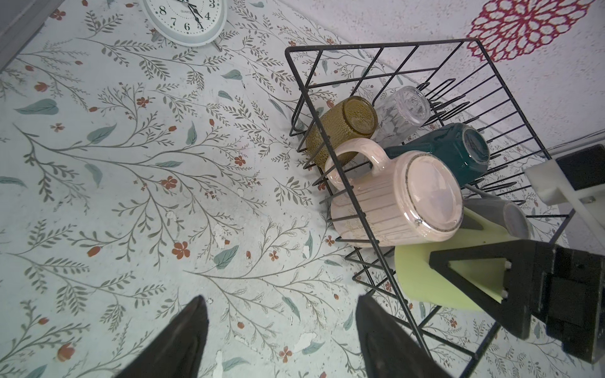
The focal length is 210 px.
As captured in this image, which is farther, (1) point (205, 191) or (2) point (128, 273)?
(1) point (205, 191)

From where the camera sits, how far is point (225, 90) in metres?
0.309

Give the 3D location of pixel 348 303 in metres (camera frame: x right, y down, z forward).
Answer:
(0.080, 0.145, 0.280)

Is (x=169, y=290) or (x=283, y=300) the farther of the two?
(x=283, y=300)

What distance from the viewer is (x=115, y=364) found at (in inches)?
7.55

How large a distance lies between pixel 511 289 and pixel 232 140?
0.305m

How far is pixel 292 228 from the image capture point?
285 mm

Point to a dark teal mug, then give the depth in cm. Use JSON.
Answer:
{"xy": [459, 153], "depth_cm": 23.8}

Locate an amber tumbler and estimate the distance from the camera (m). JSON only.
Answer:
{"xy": [343, 130], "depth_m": 0.234}

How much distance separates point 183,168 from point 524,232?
0.406 metres

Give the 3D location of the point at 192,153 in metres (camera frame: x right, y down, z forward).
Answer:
(-0.120, -0.040, 0.268)

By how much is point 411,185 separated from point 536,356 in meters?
0.458

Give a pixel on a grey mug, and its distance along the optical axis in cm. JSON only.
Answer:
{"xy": [511, 216], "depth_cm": 24.6}

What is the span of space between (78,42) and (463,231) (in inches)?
18.97

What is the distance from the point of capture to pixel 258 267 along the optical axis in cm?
25.6

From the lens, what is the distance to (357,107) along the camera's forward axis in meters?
0.241

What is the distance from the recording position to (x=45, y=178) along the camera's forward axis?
21.2 centimetres

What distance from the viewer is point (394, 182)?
0.651ft

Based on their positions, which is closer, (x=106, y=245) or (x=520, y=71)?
(x=106, y=245)

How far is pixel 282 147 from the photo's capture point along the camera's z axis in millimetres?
314

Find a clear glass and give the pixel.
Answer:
[406, 108]
